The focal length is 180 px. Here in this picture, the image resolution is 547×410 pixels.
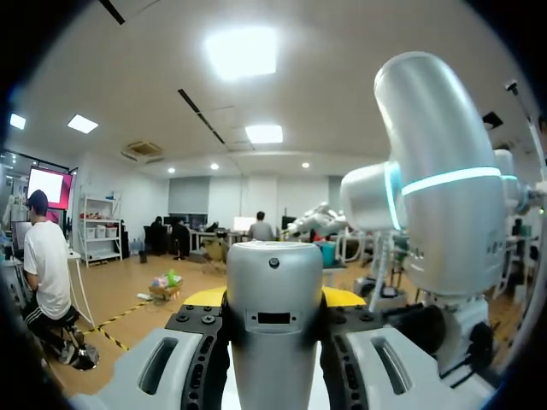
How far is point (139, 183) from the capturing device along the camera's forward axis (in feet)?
13.106

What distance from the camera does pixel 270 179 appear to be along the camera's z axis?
16.244 feet

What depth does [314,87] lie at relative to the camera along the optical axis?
1.746 metres

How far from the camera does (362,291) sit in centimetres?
193.7

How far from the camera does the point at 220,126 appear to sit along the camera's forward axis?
2.648 meters

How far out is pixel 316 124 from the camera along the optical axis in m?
2.620

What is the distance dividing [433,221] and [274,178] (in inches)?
195.38

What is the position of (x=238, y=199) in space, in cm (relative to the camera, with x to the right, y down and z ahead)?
(-108.1, -33.5, 493.2)

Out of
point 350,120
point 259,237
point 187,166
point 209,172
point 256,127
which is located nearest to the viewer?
point 350,120

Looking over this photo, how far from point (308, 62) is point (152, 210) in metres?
5.372

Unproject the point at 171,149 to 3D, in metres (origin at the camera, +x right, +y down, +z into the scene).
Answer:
(-2.328, -1.349, 3.301)

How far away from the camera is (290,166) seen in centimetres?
445.2

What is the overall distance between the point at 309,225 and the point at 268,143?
96.05 inches

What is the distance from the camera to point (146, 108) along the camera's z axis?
5.692 ft

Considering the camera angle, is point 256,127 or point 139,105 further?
point 256,127

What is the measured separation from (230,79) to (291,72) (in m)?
0.673

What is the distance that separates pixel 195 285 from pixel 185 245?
86.08 inches

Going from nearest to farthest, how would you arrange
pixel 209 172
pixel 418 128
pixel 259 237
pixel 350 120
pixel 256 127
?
pixel 418 128, pixel 350 120, pixel 256 127, pixel 259 237, pixel 209 172

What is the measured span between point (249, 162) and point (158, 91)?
2.867 meters

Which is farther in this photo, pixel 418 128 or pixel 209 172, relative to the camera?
pixel 209 172

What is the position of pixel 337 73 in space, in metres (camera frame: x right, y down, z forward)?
(0.637, -1.485, 1.457)

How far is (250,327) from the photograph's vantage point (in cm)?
6.9

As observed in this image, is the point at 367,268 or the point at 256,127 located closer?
the point at 256,127
